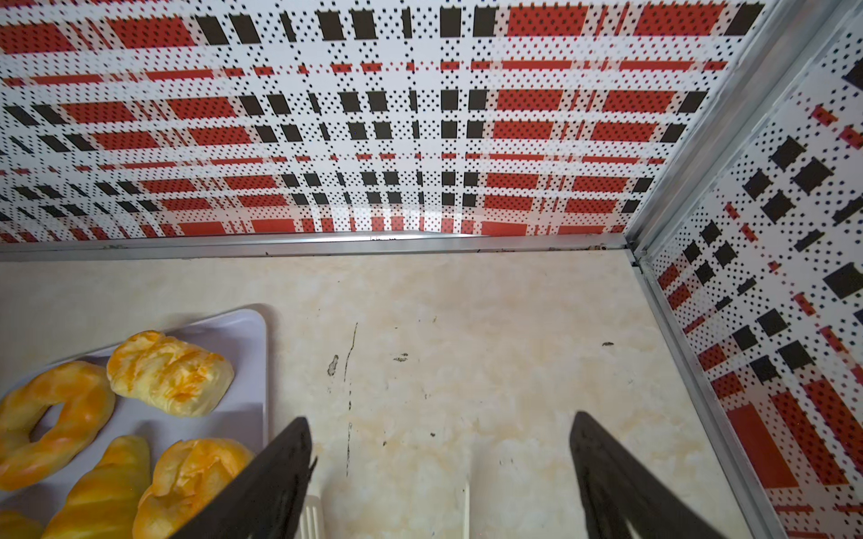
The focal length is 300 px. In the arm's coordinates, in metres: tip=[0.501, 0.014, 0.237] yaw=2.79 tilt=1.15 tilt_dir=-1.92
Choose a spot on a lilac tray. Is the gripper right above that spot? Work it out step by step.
Lilac tray: at (232, 333)
Where the gripper would land: (438, 494)
Offset right in the image ≈ -0.240 m
Offset up in the image ≈ 0.145 m
Image right, in the arm's axes = (cos(yaw), sin(yaw)) = (cos(2.79), sin(2.79)) = (-0.939, 0.344)
Image up, in the arm's axes = (-sin(yaw), cos(yaw)) = (-0.344, -0.939)
Move = offset right · image right + offset up · image up = -0.240 · (-0.939, 0.344) + 0.145 · (-0.344, -0.939) = (0.175, -0.219) m
New position = tip + move = (0.501, 0.014) + (0.175, -0.219) = (0.676, -0.205) m
Distance to move = √(0.175² + (-0.219)²) = 0.280 m
Lined up (within 0.02 m)? 0.280 ≥ 0.02, so no
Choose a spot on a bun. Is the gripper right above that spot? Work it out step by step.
Bun: at (163, 371)
Where the gripper would land: (438, 494)
Offset right in the image ≈ -0.255 m
Offset up in the image ≈ 0.086 m
Image right, in the arm's axes = (cos(yaw), sin(yaw)) = (cos(2.79), sin(2.79)) = (-0.939, 0.344)
Image up, in the arm's axes = (-sin(yaw), cos(yaw)) = (-0.344, -0.939)
Move = offset right · image right + offset up · image up = -0.255 · (-0.939, 0.344) + 0.086 · (-0.344, -0.939) = (0.210, -0.168) m
New position = tip + move = (0.501, 0.014) + (0.210, -0.168) = (0.711, -0.154) m
Distance to move = √(0.210² + (-0.168)²) = 0.269 m
Lined up (within 0.02 m)? 0.269 ≥ 0.02, so no
